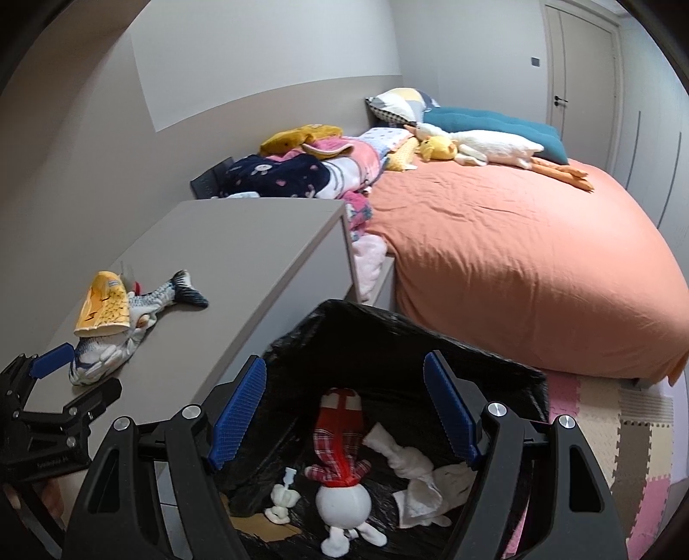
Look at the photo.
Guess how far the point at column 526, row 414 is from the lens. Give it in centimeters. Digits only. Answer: 21.6
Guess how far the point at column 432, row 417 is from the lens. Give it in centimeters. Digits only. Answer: 39.3
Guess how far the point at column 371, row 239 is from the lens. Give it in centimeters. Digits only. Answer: 77.7
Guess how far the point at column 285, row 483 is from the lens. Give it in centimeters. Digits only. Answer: 35.5
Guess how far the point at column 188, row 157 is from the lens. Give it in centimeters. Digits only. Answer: 56.4
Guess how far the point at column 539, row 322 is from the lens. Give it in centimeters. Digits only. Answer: 67.1
